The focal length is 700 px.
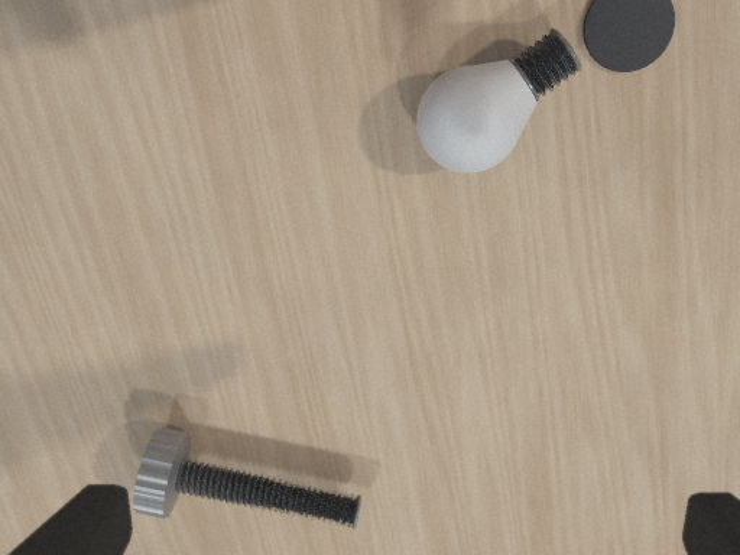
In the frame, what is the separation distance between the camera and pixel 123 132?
21.2cm

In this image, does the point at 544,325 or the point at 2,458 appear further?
the point at 2,458

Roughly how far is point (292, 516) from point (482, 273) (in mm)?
116

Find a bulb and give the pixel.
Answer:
(490, 104)

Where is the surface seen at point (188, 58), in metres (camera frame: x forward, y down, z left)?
(0.204, -0.064, 0.053)

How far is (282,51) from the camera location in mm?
202

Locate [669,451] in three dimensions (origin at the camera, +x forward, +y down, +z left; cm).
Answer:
(23.9, 5.9, -10.2)

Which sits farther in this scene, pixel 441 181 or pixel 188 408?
pixel 188 408

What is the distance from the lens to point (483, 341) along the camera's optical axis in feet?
0.751

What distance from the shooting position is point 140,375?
0.241 m

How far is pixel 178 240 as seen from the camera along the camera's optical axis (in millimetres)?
223

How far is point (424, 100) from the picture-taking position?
0.609 ft

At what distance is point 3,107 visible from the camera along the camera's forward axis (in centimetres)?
21.2

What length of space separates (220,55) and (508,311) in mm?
118

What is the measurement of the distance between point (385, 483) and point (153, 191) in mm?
128

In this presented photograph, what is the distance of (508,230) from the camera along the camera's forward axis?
0.707 feet

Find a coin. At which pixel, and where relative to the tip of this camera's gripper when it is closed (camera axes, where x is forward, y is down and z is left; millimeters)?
(627,32), offset (81, -105, -65)

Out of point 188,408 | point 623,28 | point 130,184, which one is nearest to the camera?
point 623,28

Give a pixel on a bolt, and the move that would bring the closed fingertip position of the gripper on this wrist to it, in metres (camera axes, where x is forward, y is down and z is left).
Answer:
[211,482], offset (0.122, 0.030, 0.059)

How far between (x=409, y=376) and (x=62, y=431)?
12.6 centimetres
